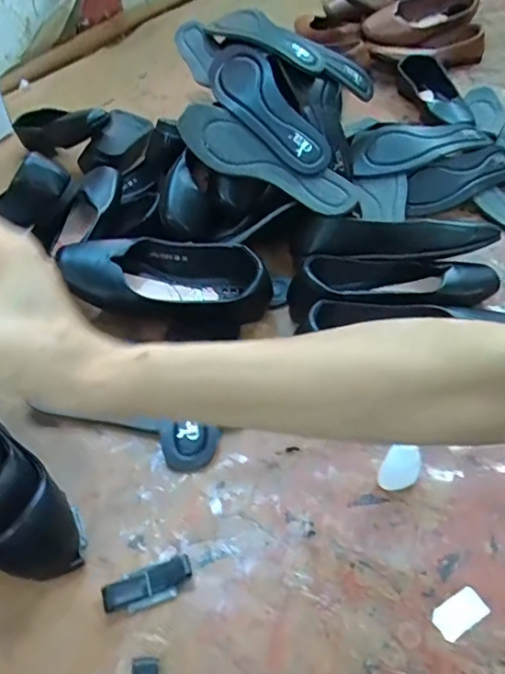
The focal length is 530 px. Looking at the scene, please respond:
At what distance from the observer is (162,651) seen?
37.7cm

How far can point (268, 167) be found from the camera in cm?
61.5

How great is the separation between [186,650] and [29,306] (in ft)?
0.894

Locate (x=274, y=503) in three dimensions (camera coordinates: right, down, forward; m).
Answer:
(0.018, 0.142, 0.453)

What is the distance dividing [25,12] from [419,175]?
2.995 ft

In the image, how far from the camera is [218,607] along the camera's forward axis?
1.304 feet

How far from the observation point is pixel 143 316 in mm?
581

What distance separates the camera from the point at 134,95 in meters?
1.103

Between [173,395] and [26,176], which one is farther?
[26,176]

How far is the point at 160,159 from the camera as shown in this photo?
2.392ft

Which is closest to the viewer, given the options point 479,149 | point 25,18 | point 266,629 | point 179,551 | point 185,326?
point 266,629

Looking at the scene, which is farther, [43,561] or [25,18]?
[25,18]

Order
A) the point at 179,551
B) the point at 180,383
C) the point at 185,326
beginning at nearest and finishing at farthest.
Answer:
the point at 180,383
the point at 179,551
the point at 185,326

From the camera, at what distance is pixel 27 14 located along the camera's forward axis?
1.101 meters

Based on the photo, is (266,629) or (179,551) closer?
(266,629)

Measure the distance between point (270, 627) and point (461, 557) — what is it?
0.513 feet

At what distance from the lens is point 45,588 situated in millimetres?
412

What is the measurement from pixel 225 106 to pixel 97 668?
1.942 feet

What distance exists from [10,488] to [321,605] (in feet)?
0.811

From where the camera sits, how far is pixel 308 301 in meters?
0.564

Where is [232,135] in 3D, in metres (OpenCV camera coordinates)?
(-0.024, -0.241, 0.636)

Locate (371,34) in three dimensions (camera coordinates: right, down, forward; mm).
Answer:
(244, -620, 1092)

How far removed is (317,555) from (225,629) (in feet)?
0.289
